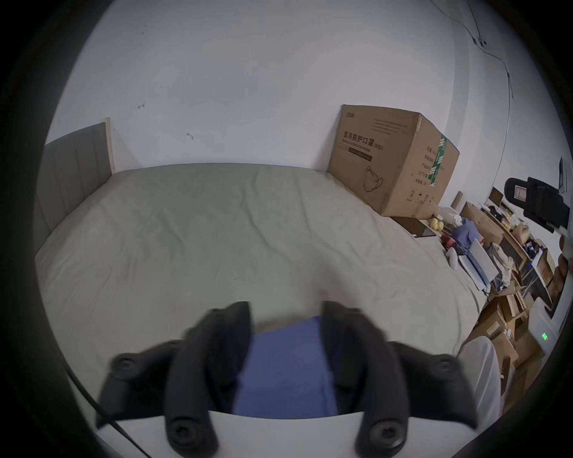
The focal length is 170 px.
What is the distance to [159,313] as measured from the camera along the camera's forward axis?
210 millimetres

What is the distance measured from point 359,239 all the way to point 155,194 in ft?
2.45

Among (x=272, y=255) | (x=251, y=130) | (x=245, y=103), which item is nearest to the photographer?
(x=272, y=255)

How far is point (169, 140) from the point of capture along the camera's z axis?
2.435 feet

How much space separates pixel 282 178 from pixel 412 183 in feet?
2.06

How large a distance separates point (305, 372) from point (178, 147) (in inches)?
44.50

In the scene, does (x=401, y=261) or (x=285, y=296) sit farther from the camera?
(x=401, y=261)

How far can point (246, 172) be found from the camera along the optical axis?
2.638 ft

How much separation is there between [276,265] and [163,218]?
0.36m

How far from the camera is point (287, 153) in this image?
1015 millimetres

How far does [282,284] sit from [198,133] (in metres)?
0.95

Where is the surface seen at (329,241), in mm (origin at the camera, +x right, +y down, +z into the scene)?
(119, 33, 460)

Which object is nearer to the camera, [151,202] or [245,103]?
[151,202]

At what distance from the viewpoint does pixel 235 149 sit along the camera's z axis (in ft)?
2.98

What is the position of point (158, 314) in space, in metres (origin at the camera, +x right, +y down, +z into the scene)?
(-0.217, 0.145, 0.209)

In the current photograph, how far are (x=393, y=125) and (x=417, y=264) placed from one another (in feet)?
1.94

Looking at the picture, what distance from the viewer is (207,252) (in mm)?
349

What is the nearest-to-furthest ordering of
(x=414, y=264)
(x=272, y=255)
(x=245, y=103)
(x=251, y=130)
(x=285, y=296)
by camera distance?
(x=285, y=296), (x=272, y=255), (x=414, y=264), (x=245, y=103), (x=251, y=130)

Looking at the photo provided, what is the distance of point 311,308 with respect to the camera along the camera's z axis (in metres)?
0.29

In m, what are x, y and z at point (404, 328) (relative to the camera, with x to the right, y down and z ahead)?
(0.249, 0.209, 0.261)

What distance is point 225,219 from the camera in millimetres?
456

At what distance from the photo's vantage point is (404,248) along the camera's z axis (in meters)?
0.50

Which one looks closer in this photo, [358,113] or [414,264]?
[414,264]
